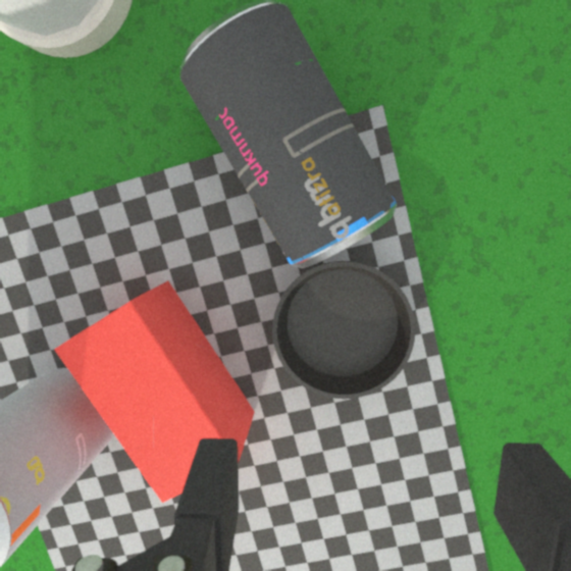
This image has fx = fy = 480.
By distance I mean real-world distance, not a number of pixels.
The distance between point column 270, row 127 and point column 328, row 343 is 5.5 inches.
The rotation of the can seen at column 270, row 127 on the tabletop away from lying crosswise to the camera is 59°.
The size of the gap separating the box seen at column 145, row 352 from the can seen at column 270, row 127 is 3.1 inches.
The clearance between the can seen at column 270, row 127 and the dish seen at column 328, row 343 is 0.2 inches.
